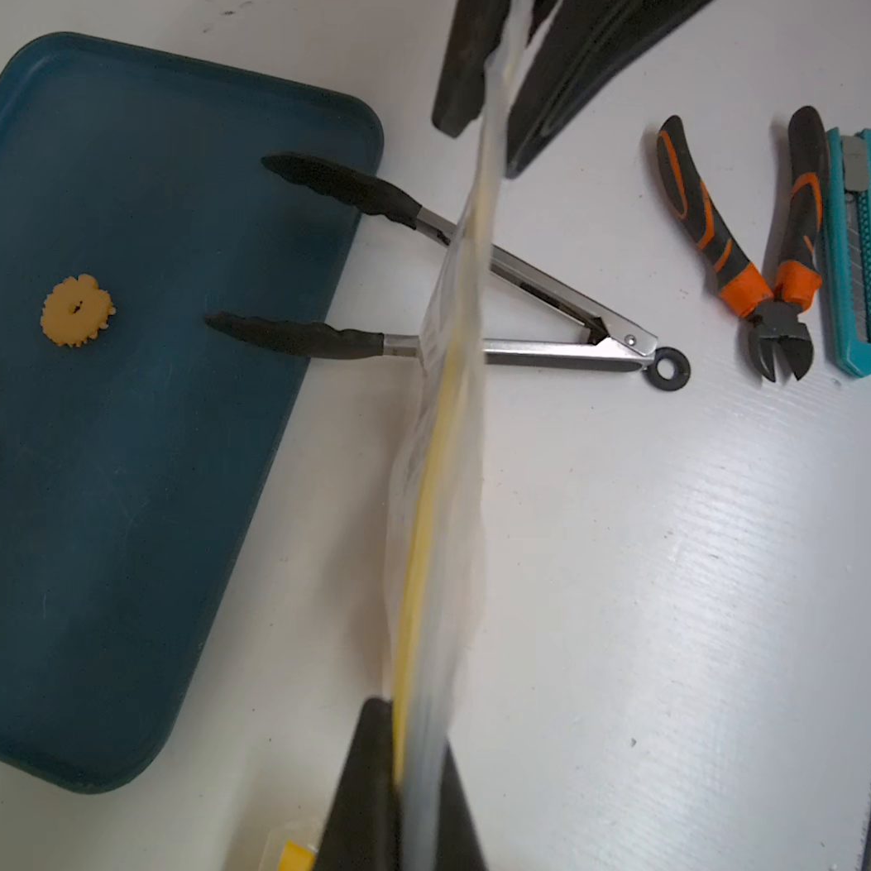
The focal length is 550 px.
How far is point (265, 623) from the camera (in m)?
0.275
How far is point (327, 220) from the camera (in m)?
0.335
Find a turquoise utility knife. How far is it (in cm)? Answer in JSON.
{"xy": [859, 160], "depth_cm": 31.4}
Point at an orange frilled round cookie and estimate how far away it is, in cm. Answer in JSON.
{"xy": [75, 313], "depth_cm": 32.3}
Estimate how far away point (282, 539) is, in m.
0.286
